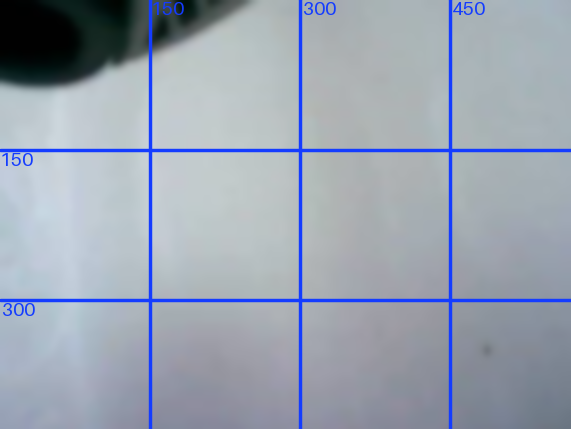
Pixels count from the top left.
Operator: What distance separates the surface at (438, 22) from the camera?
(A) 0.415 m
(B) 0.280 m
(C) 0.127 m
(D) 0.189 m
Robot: D
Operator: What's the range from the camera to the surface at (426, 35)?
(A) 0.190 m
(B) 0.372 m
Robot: A
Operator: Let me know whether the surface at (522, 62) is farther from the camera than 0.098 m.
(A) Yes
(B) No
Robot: A
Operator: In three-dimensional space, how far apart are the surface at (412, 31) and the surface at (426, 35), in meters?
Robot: 0.006 m
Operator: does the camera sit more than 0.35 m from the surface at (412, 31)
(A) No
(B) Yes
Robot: A
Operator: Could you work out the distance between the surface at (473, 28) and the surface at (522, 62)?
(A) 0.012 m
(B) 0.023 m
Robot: B
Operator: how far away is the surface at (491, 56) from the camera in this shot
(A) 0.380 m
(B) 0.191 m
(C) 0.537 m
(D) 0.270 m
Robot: B
